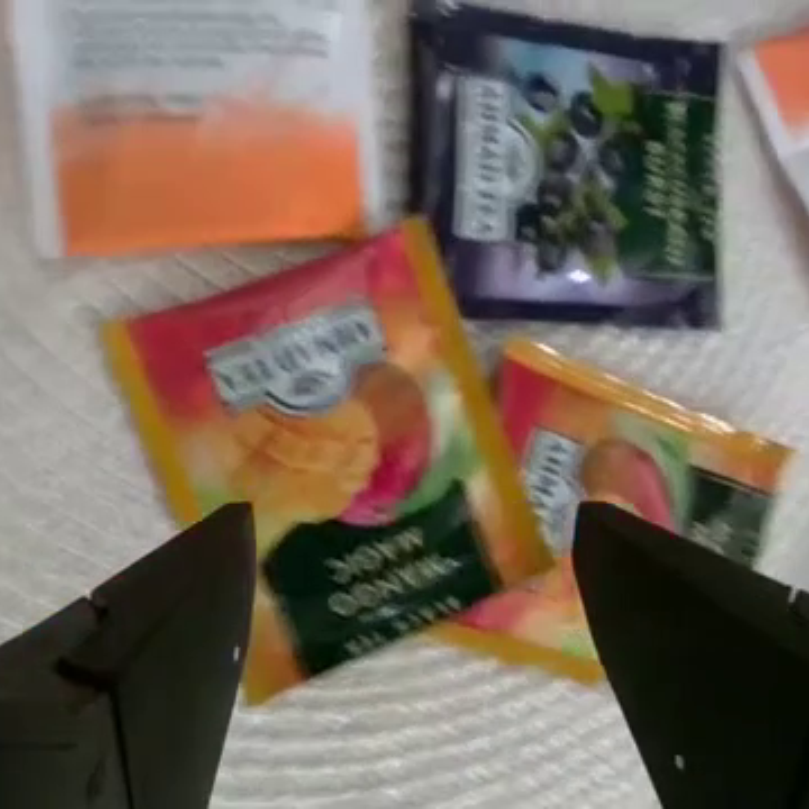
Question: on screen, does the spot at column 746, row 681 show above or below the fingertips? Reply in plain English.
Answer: The spot at column 746, row 681 appears below the fingertips in the picture.

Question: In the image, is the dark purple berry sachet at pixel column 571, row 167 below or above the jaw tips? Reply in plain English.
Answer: The dark purple berry sachet at pixel column 571, row 167 appears above the jaw tips in the image.

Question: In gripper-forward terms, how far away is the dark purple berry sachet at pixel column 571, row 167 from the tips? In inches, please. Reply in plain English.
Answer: Only counting the approach direction, the dark purple berry sachet at pixel column 571, row 167 is forward of the fingertip plane by 2.8in.

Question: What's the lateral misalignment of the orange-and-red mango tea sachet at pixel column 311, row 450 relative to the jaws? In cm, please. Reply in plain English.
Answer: The lateral shift required before the jaws line up with the orange-and-red mango tea sachet at pixel column 311, row 450 is 2.0cm to the left.

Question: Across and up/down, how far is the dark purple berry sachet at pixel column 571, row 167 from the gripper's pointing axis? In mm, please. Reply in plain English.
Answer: In gripper coordinates, pointing the fingers straight at the dark purple berry sachet at pixel column 571, row 167 calls for a shift of 36mm to the right and 49mm up.

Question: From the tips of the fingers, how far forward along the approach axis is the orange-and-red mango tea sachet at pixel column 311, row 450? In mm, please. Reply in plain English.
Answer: The approach depth from the fingertips to the orange-and-red mango tea sachet at pixel column 311, row 450 is about 34mm.

